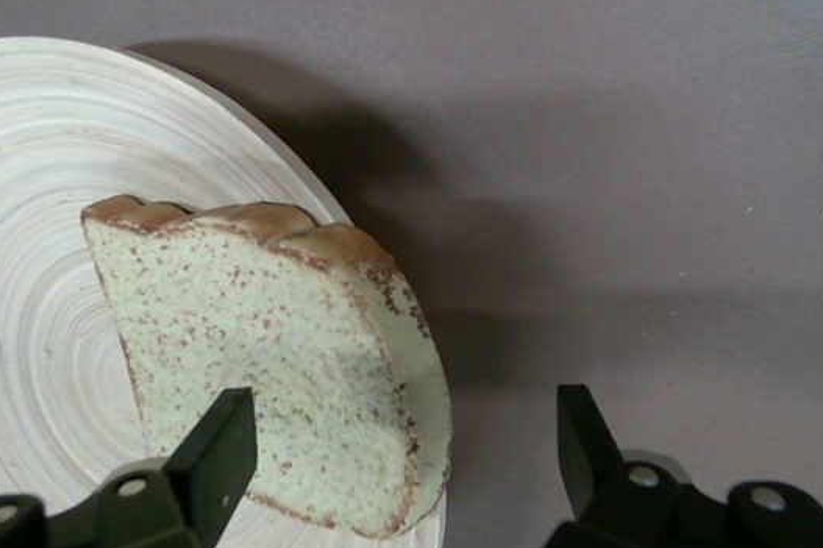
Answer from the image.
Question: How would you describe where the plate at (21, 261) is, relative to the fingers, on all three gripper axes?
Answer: Left by 16.8 centimetres; up by 1.7 centimetres; forward by 9.3 centimetres

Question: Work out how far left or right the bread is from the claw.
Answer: Left by 3.8 centimetres

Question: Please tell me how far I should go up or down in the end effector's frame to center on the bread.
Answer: Up by 1.6 centimetres

